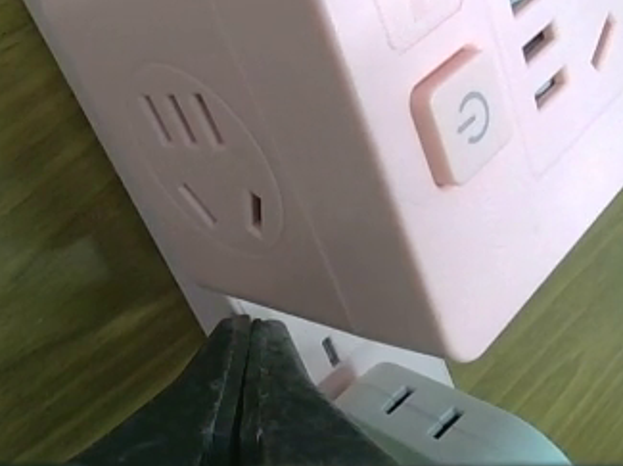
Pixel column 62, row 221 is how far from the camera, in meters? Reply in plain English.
That's 0.148 m.
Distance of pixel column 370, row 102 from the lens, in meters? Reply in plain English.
Approximately 0.077 m.
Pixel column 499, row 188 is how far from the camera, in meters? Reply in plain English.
0.090 m or so.
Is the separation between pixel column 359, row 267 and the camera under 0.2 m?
Yes.
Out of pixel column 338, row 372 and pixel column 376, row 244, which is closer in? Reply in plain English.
Pixel column 376, row 244 is closer.
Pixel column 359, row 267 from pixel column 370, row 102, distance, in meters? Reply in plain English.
My estimate is 0.024 m.
